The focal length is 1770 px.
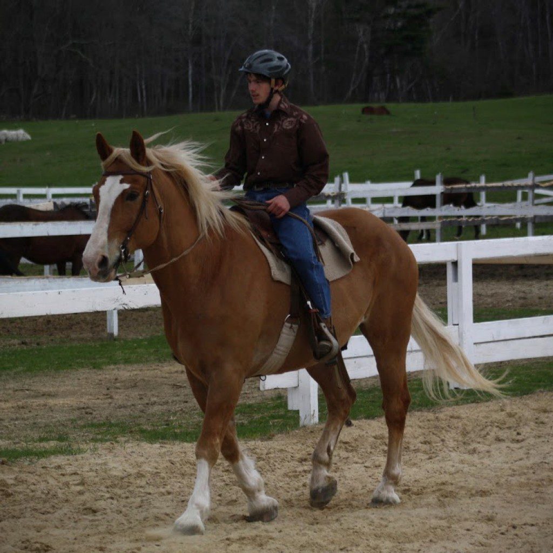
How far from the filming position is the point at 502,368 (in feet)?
65.3

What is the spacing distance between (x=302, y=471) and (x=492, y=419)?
3.05 meters

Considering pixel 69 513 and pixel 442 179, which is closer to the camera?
pixel 69 513

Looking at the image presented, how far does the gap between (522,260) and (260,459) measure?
63.4 feet

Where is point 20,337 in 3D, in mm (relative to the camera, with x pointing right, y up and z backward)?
(-3628, -870, -25062)

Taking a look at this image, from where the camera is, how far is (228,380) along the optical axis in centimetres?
931

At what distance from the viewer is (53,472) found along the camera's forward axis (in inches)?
472

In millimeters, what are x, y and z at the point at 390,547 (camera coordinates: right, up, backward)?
(578, -1374, -8945)

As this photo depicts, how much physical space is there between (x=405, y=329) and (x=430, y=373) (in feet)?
5.04

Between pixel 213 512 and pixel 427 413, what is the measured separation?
5.46m

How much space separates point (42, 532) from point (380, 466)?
3.65 meters

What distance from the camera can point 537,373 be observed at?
1916 centimetres

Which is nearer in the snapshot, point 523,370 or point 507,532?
point 507,532

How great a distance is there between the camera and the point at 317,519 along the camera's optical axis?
10.1 meters

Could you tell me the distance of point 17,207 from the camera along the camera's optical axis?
3187 cm

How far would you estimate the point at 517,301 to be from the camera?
28.1 meters

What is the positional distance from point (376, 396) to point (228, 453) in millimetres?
7925

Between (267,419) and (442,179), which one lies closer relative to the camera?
(267,419)

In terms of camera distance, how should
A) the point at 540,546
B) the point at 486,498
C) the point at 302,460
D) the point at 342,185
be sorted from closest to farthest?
1. the point at 540,546
2. the point at 486,498
3. the point at 302,460
4. the point at 342,185

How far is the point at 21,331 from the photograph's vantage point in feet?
85.7

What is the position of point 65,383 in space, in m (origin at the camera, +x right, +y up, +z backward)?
(-2.26, -1.14, -18.89)

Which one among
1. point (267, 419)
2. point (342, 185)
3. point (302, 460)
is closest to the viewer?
point (302, 460)

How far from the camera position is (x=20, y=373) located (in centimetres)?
1989
